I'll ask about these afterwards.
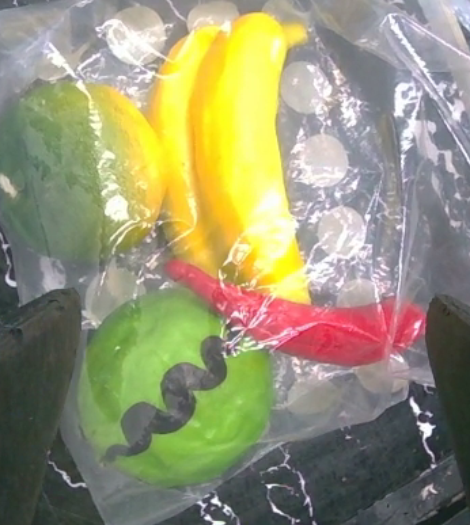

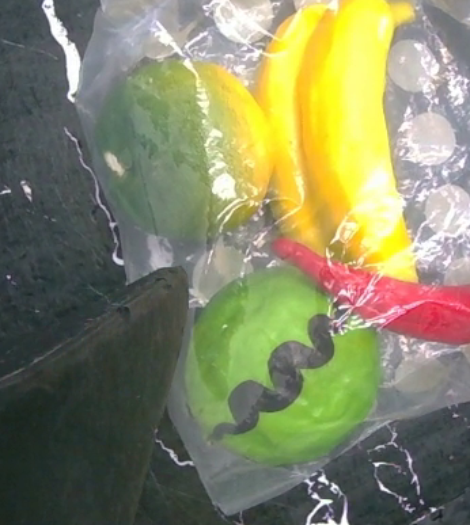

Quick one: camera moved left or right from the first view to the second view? left
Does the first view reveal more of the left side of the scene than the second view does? no
